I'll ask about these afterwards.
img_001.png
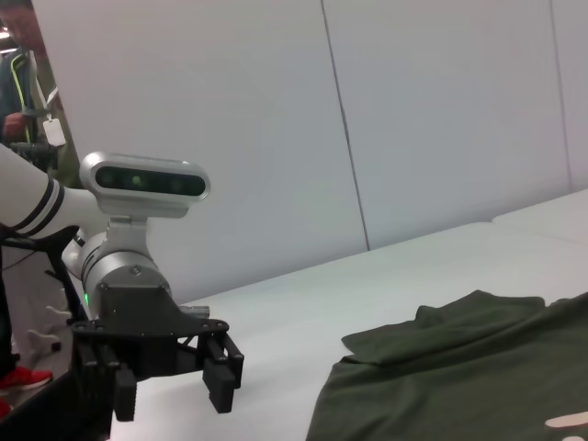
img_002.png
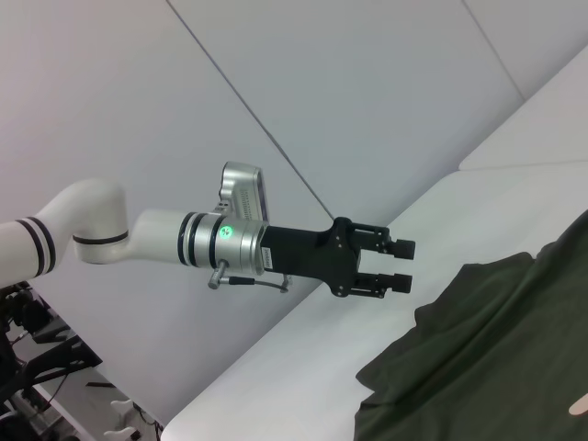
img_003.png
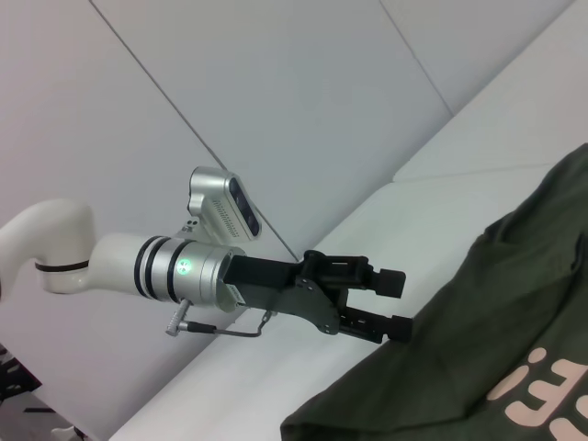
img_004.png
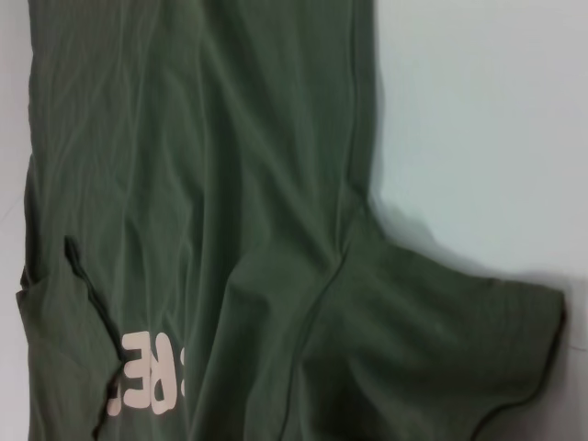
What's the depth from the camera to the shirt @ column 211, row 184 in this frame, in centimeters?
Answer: approximately 34.9 cm
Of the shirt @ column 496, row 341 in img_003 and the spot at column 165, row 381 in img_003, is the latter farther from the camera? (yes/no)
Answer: yes
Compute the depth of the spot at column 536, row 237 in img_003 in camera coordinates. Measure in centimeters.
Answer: approximately 49.6 cm
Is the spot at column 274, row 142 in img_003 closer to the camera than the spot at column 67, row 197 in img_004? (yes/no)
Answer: no
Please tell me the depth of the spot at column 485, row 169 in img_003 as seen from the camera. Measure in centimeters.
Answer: approximately 71.6 cm
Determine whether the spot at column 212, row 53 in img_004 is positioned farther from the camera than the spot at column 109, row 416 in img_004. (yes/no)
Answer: no
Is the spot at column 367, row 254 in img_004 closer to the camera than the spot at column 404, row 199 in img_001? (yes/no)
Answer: yes
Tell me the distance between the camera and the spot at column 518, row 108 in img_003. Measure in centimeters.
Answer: approximately 81.6 cm
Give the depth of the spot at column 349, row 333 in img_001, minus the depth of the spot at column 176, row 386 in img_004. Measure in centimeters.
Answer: 25.5 cm
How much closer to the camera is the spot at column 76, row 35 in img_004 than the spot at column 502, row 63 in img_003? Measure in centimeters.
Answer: 46.9 cm
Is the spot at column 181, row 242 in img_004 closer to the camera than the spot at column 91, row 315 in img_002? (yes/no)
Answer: yes
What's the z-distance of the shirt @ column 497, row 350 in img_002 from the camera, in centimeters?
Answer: approximately 44.4 cm
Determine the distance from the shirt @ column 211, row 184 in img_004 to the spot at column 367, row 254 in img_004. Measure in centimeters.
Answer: approximately 13.8 cm
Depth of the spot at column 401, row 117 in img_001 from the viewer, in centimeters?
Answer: approximately 91.9 cm
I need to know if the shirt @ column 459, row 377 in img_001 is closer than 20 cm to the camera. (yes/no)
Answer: no
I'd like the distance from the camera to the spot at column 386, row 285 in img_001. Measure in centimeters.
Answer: approximately 73.9 cm
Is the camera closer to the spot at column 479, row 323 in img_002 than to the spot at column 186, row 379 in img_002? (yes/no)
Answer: yes
